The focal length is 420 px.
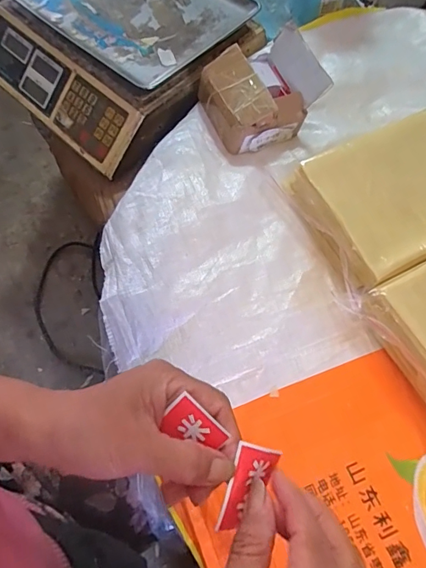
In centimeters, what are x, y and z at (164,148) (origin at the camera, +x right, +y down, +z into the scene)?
(-6.0, -16.8, 50.0)

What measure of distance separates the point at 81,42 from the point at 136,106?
118 mm

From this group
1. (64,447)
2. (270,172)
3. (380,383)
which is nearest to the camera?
(64,447)

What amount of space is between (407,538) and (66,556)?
11.68 inches

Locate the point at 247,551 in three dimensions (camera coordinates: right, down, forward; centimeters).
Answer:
(1.7, 13.1, 23.2)

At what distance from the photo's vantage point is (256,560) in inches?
9.00

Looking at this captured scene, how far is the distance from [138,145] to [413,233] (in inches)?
13.78

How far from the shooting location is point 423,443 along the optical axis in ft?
1.388

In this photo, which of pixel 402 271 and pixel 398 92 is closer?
pixel 402 271

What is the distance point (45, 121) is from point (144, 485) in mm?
478

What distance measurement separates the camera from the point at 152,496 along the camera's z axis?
1.475ft

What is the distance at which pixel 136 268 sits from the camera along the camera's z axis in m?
0.430

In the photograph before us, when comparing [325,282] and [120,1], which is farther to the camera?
[120,1]

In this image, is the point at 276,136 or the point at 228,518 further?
the point at 276,136

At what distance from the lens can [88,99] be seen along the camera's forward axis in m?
0.537

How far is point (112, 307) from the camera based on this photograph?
42.1cm

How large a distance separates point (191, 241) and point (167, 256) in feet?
0.105

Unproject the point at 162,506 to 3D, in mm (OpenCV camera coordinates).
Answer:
(-51, 219, 457)

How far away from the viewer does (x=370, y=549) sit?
381 millimetres

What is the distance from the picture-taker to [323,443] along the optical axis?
41.5cm

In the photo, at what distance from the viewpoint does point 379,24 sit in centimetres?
61.4

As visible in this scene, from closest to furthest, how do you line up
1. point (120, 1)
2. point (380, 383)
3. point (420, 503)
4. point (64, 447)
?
point (64, 447), point (420, 503), point (380, 383), point (120, 1)

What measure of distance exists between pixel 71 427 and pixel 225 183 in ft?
1.061
